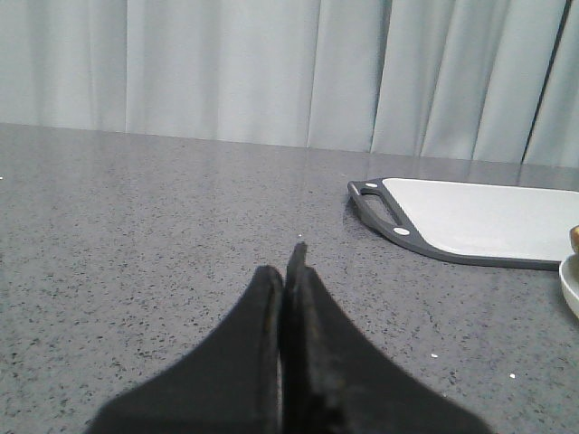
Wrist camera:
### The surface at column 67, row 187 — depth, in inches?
19.3in.

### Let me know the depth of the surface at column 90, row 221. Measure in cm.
41.3cm.

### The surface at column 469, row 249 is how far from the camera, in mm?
407mm.

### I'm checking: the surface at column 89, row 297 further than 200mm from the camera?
Yes.

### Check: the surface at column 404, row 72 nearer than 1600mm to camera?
Yes.

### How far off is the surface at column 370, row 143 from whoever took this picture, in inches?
31.1in.

